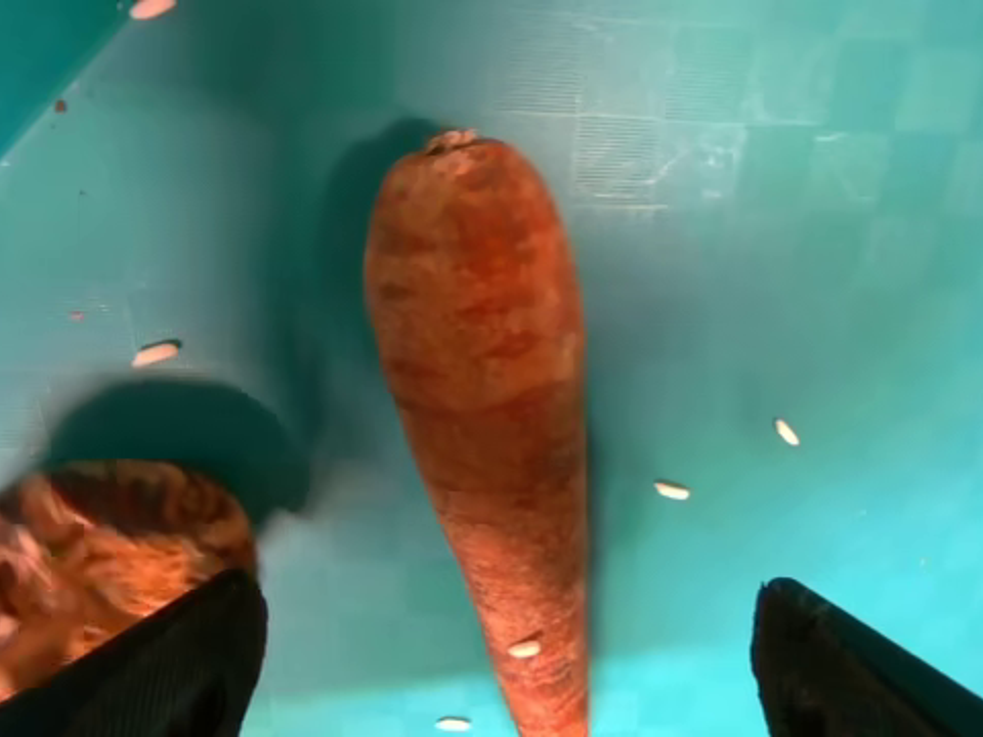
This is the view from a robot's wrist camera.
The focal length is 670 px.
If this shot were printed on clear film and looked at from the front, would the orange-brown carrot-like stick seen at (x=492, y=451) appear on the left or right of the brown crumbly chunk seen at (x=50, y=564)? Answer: right
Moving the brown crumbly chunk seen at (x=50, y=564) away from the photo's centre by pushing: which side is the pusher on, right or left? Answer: right
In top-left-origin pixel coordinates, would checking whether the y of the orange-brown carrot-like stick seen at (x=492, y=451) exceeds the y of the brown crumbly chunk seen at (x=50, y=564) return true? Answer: no
